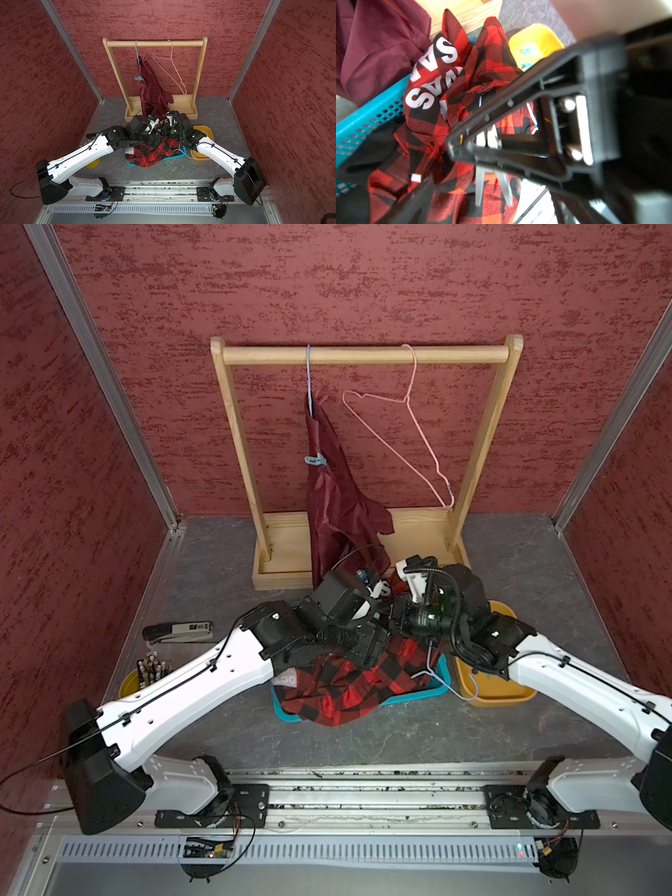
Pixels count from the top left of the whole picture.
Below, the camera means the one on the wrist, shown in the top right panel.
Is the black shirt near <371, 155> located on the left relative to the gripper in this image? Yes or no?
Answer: Yes
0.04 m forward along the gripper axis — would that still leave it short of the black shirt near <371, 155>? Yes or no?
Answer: Yes
